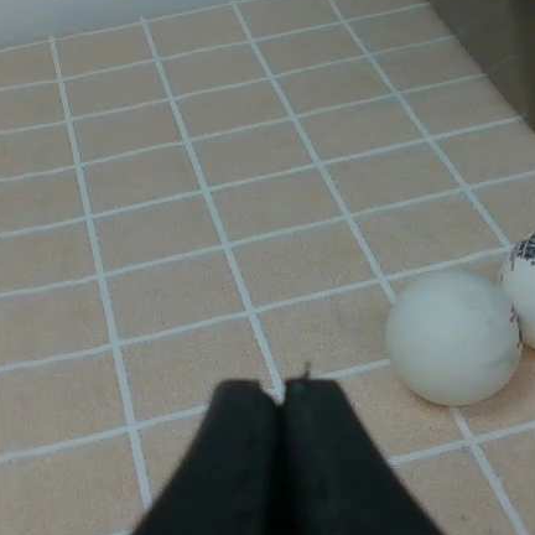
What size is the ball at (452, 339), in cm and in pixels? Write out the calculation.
Actual span ≈ 3.8 cm
Edges: (433, 274), (471, 402)
Span in the image = √((471 - 433)² + (402 - 274)²) = 134 px
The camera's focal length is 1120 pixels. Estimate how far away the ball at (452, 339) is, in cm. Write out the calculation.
Depth = focal length × actual span / span in the image = 1120 × 3.8 / 134 = 31.8 cm
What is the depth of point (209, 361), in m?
0.36
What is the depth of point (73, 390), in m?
0.36
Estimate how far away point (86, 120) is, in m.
0.50
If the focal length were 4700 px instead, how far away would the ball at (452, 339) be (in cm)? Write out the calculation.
Depth = focal length × actual span / span in the image = 4700 × 3.8 / 134 = 133.3 cm
